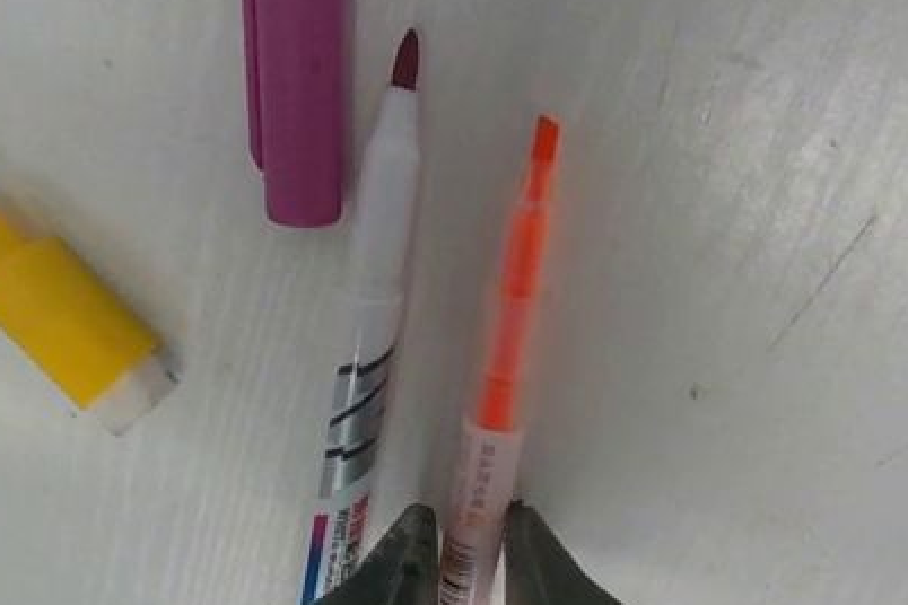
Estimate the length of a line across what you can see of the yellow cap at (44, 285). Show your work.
True span ≈ 1.6 cm
Opposite edges: (1, 329), (75, 255)
Span in the image = √((75 - 1)² + (329 - 255)²) = 105 px
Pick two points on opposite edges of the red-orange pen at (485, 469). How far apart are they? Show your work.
True span ≈ 1.0 cm
Opposite edges: (456, 464), (516, 475)
Span in the image = √((516 - 456)² + (475 - 464)²) = 61 px
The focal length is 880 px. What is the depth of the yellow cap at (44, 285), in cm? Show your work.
Depth = focal length × true span / span in the image = 880 × 1.6 / 105 = 13.4 cm
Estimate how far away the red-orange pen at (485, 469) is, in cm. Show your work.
Depth = focal length × true span / span in the image = 880 × 1.0 / 61 = 14.4 cm
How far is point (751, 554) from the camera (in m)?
0.149
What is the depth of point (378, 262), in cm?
13.2
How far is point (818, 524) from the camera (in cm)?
14.5
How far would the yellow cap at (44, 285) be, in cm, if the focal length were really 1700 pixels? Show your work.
Depth = focal length × true span / span in the image = 1700 × 1.6 / 105 = 25.9 cm
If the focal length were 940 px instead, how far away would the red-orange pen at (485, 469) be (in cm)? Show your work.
Depth = focal length × true span / span in the image = 940 × 1.0 / 61 = 15.4 cm
